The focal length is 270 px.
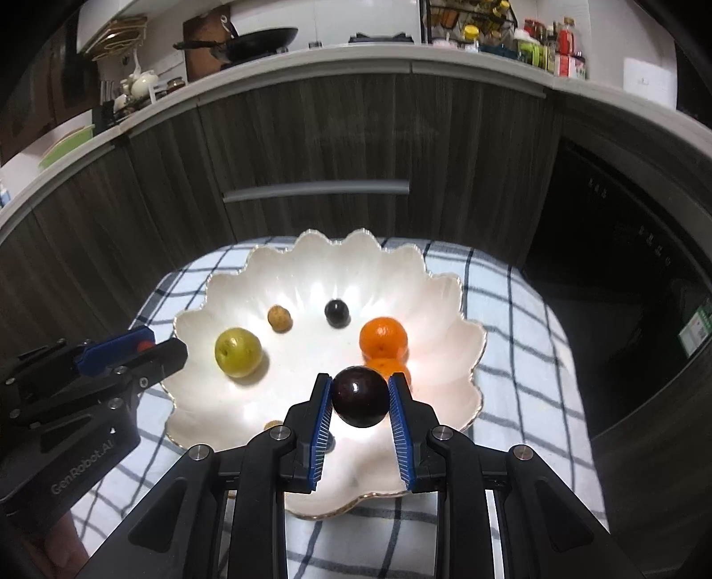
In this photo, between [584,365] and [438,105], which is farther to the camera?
[438,105]

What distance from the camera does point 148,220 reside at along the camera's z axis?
0.80 m

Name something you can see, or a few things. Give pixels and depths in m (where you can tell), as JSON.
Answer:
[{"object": "black wok", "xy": [258, 38]}, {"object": "pale counter", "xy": [356, 58]}, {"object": "dark purple plum", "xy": [360, 396], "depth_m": 0.108}]

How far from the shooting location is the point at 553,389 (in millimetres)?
221

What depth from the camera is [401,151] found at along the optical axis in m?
0.63

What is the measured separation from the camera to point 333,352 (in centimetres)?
27.5

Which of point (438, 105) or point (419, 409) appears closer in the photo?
point (419, 409)

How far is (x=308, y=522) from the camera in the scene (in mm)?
168

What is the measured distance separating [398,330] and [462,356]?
0.06 meters

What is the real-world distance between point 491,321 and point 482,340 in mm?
108

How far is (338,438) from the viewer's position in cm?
21.4

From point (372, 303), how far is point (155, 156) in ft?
3.05

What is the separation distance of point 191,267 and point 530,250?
90.5cm

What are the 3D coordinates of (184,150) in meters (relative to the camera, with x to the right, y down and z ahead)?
(-0.555, -0.495, 0.629)

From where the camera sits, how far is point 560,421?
0.20m

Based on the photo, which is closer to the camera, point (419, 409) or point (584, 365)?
point (419, 409)

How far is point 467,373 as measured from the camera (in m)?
0.19

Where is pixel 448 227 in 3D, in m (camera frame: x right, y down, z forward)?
(0.269, -0.241, 0.782)
